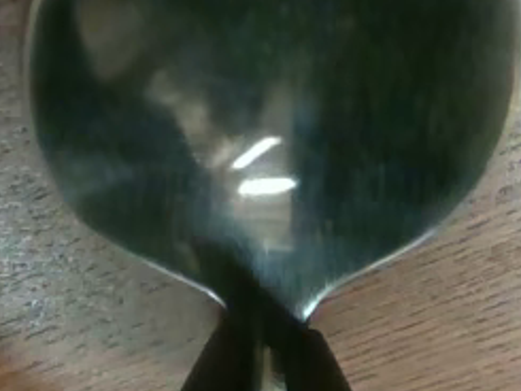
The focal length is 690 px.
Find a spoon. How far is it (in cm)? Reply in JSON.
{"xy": [275, 26], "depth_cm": 6.4}
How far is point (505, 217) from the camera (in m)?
0.08
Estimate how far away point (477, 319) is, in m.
0.10
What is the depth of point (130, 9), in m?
0.06
